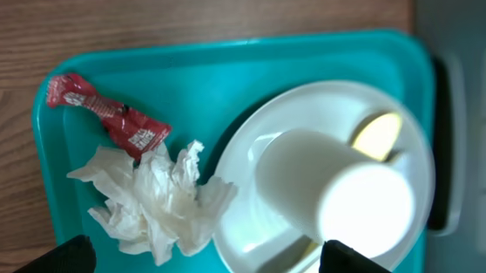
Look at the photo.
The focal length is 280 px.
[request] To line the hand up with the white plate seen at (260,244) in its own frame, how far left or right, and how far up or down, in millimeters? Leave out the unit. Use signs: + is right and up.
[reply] (45, -103)
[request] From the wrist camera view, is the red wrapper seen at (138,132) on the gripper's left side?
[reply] Yep.
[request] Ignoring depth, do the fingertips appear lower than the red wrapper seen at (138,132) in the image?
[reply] Yep.
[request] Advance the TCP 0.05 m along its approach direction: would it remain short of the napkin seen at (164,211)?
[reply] Yep.
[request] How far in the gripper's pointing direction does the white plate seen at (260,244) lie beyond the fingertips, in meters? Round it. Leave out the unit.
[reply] 0.11
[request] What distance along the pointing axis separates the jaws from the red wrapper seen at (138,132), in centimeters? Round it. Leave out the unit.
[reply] 11
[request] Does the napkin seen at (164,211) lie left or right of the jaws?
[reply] left
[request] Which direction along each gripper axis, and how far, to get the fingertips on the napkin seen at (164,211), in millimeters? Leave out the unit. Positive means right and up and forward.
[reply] (-28, -45, 78)
